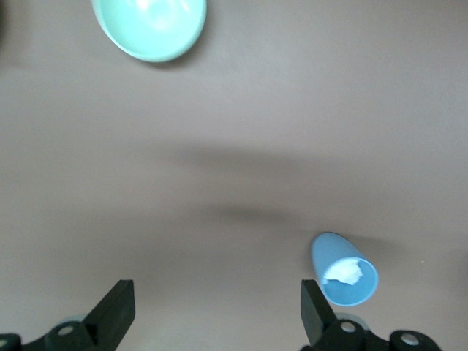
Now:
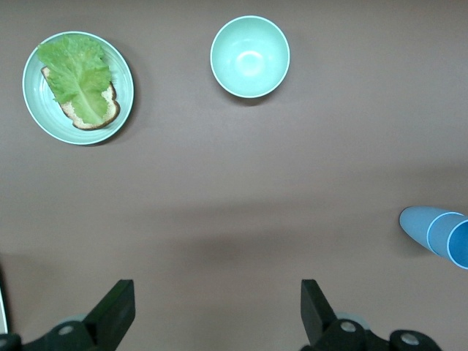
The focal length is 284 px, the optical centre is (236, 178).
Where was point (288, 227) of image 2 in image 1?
[183, 225]
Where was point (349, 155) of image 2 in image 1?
[270, 157]
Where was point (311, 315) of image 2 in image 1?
on the gripper
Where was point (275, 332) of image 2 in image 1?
[152, 330]
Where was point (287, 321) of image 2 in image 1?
[168, 322]
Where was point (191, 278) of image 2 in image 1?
[63, 258]
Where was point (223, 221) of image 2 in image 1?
[106, 203]
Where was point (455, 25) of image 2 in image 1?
[441, 20]
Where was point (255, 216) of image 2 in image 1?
[145, 205]
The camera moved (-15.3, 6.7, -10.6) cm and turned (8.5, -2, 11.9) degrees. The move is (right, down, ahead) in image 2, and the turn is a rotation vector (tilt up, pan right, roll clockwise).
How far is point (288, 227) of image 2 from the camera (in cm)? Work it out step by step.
In image 1: (183, 225)
Lens distortion: small
Without the rotation = (183, 225) rotated by (-8.5, 2, -11.9) degrees = (207, 278)
Parallax in x = 207 − 288 = -81 px
Pixels from centre = 207 − 236 = -29 px
Depth = (focal length × move right − pixels from centre × move ahead) ÷ parallax = (284 × (-15.3) − (-29) × (-10.6)) ÷ (-81) = (-4345.2 − 307.4) ÷ (-81) = -4652.6 ÷ (-81) = 57.4 cm
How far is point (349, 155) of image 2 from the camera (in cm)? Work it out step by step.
In image 1: (270, 157)
Lens distortion: small
Without the rotation = (270, 157) rotated by (-8.5, 2, -11.9) degrees = (279, 191)
Parallax in x = 279 − 349 = -70 px
Pixels from centre = 279 − 236 = 43 px
Depth = (focal length × move right − pixels from centre × move ahead) ÷ parallax = (284 × (-15.3) − 43 × (-10.6)) ÷ (-70) = (-4345.2 − (-455.8)) ÷ (-70) = -3889.4 ÷ (-70) = 55.6 cm
